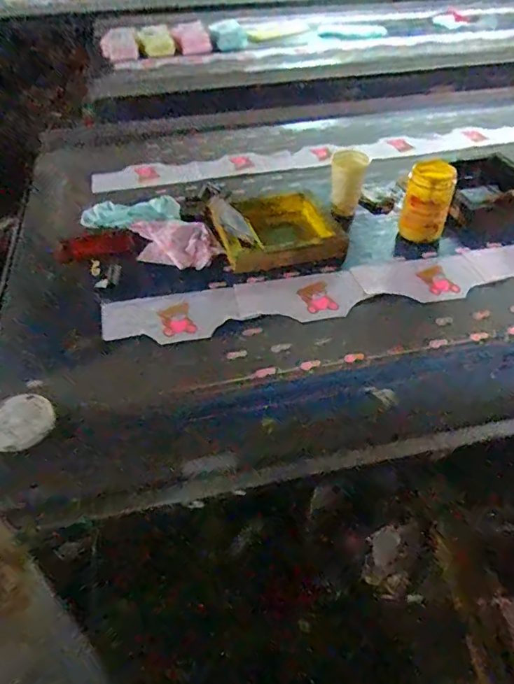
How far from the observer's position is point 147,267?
1087 millimetres

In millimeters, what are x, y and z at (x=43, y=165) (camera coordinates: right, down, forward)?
(-509, -421, 1161)

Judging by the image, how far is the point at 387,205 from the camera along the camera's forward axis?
123.6 centimetres

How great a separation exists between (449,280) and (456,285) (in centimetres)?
1.9

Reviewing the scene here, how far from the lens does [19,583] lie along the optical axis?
504mm

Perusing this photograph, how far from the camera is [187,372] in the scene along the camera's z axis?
2.698 feet

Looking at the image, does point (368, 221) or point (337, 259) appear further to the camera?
point (368, 221)

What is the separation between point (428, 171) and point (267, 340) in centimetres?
52.2

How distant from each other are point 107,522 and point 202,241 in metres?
0.65

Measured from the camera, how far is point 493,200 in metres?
1.23

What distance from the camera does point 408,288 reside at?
0.96m

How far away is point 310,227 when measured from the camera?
1090 millimetres

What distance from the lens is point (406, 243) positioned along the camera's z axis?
1.10 metres

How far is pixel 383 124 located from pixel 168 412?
1.46 metres

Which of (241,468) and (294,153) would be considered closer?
(241,468)

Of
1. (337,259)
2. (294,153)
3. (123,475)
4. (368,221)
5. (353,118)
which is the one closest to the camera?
(123,475)

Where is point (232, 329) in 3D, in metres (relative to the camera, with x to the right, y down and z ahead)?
(-0.046, -0.024, 0.897)

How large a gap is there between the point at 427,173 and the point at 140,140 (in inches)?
36.18

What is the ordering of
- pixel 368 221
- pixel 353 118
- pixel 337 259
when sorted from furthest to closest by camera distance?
pixel 353 118
pixel 368 221
pixel 337 259

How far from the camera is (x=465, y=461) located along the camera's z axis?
0.72m

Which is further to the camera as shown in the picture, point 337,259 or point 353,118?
point 353,118

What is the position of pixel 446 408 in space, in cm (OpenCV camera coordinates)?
(29.5, 10.4, 75.9)

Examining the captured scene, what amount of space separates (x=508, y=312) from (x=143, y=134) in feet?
3.87
